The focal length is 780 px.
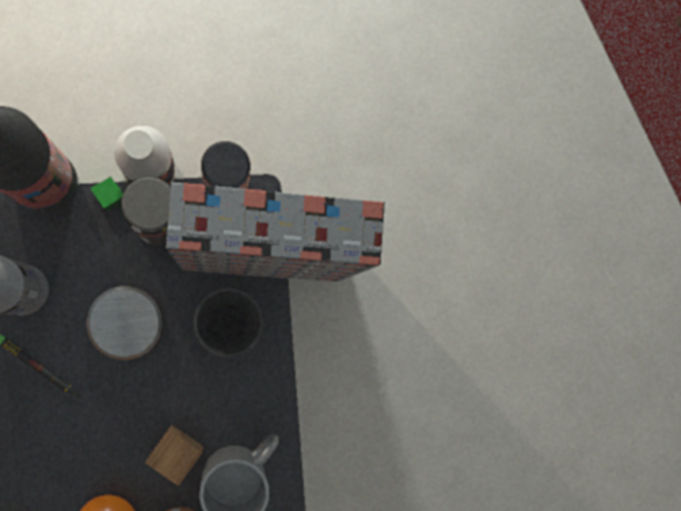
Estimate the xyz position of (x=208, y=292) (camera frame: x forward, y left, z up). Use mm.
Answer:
(944, 161, -45)

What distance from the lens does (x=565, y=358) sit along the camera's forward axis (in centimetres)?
100.4

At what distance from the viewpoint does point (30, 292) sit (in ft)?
2.732

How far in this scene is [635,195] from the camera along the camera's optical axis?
3.407 feet

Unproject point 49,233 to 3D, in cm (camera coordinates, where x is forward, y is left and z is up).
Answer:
(92.3, 34.6, 2.6)

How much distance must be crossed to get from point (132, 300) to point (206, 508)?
0.252 meters

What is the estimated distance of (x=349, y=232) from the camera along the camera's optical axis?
2.316ft

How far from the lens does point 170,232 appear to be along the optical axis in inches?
26.85

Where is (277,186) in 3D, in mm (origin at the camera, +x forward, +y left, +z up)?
(969, 78, 85)

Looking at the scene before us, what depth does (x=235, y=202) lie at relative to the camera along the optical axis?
2.274ft

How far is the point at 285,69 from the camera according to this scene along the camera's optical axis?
98.4cm

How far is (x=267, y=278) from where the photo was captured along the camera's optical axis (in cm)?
95.6

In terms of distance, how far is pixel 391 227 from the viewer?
98.6cm

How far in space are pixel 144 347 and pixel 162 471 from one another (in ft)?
0.467
